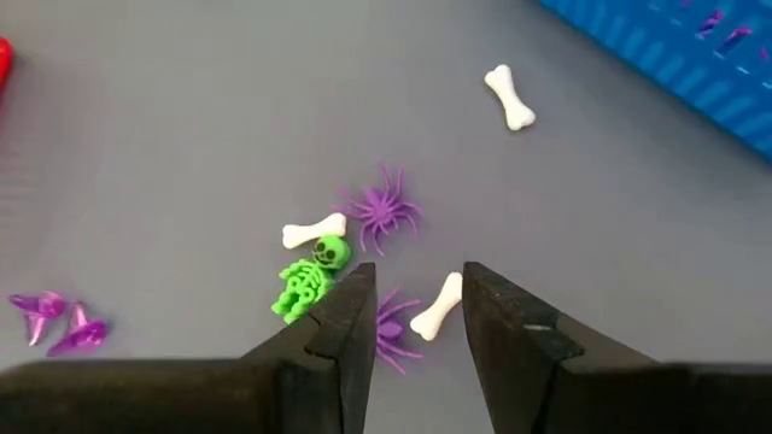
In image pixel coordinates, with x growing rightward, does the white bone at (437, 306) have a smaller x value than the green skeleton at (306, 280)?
no
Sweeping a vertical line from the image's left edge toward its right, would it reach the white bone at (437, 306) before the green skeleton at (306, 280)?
no
